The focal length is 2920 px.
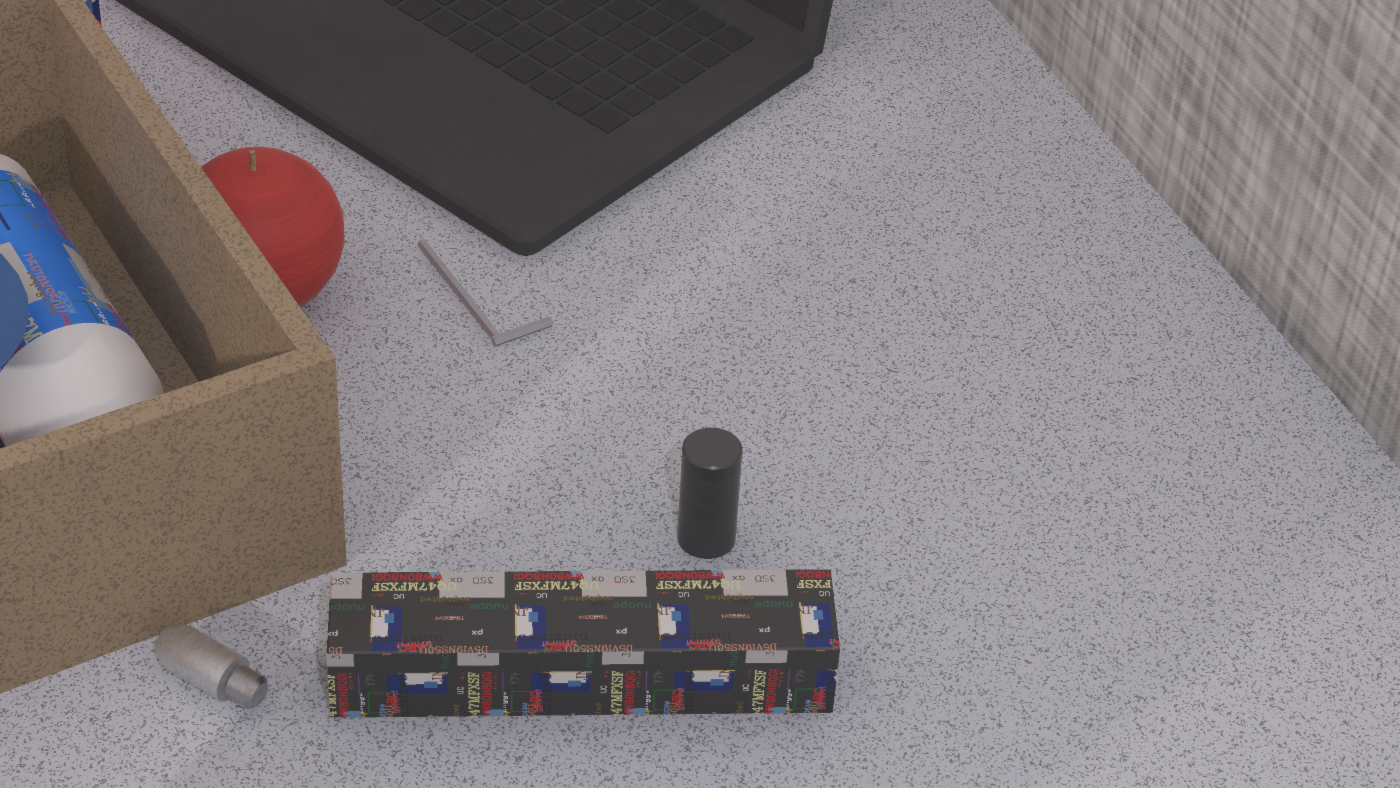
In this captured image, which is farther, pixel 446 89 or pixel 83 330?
pixel 446 89

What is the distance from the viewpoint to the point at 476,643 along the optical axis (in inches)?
45.73

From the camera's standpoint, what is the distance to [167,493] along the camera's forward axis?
1.161 meters

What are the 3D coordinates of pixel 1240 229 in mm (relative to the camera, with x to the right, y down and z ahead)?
(257, -78, 1390)

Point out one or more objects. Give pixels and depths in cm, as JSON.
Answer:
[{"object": "box", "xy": [581, 643], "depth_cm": 116.4}, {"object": "hex key", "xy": [475, 309], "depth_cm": 136.1}]

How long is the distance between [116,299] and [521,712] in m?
0.314

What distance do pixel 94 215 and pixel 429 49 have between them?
20.3cm

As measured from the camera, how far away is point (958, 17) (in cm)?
155.5

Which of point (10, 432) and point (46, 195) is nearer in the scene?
point (10, 432)

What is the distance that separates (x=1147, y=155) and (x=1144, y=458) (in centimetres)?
20.4

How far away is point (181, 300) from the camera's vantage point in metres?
1.300

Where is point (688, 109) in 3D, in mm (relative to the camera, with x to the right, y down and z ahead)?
(-6, -143, 1467)

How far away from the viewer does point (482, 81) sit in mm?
1476

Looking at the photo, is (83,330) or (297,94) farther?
(297,94)

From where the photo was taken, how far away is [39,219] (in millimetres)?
1293

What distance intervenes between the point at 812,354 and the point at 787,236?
85 millimetres

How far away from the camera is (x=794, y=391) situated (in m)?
1.336

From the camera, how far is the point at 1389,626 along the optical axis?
4.087 feet
